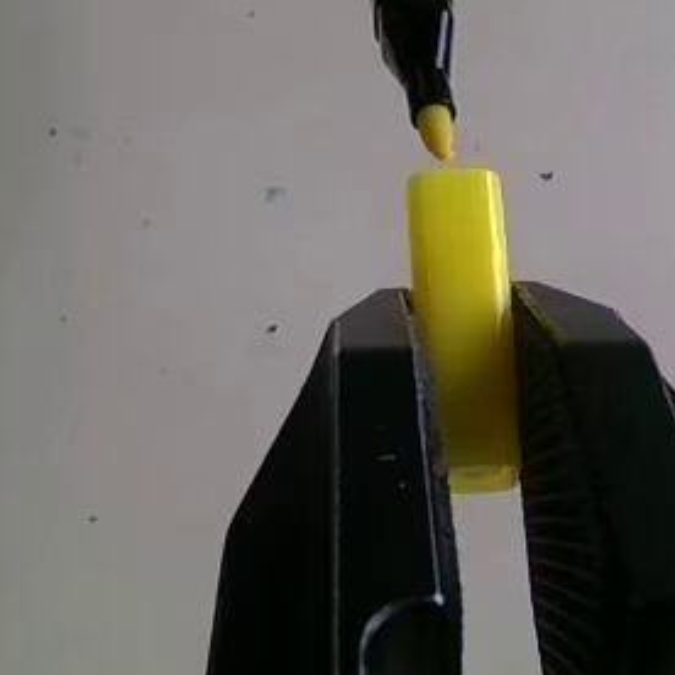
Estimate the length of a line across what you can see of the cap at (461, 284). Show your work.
True size ≈ 3.3 cm
Opposite edges: (456, 166), (471, 491)
Apparent size = √((471 - 456)² + (491 - 166)²) = 325 px
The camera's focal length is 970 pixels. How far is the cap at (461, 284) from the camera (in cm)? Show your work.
Distance = focal length × true size / apparent size = 970 × 3.3 / 325 = 9.8 cm
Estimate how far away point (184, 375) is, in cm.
20.7
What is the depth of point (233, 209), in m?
0.230
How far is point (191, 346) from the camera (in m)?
0.210
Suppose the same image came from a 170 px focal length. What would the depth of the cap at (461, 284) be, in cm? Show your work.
Distance = focal length × true size / apparent size = 170 × 3.3 / 325 = 1.7 cm
